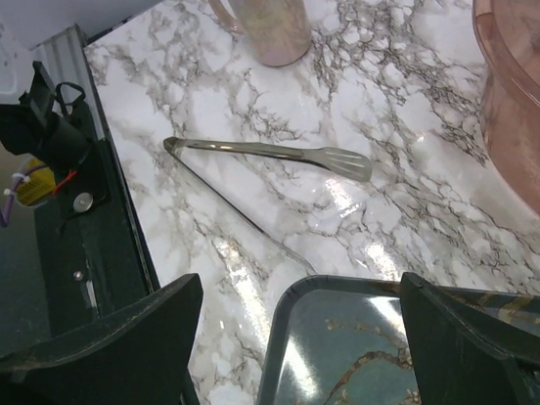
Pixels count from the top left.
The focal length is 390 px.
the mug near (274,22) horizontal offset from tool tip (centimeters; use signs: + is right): -3.9
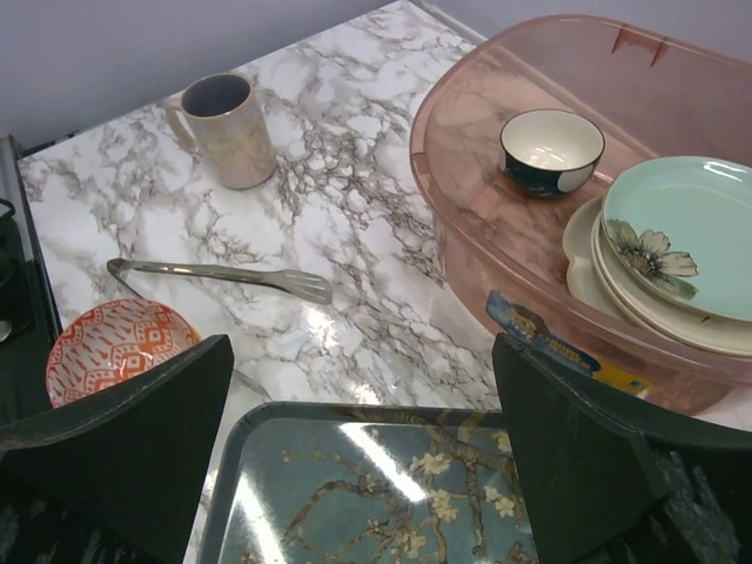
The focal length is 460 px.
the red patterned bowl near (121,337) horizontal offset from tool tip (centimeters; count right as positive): -23.0
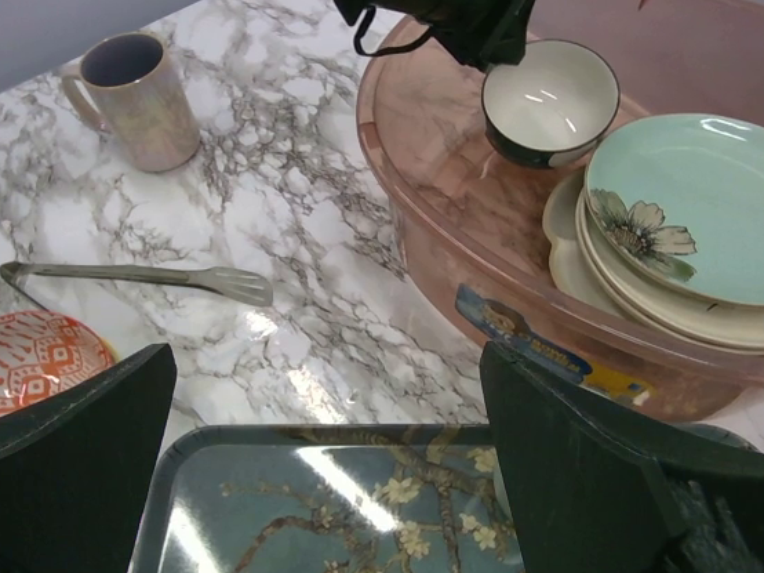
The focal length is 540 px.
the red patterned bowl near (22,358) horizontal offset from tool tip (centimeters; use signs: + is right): -24.1
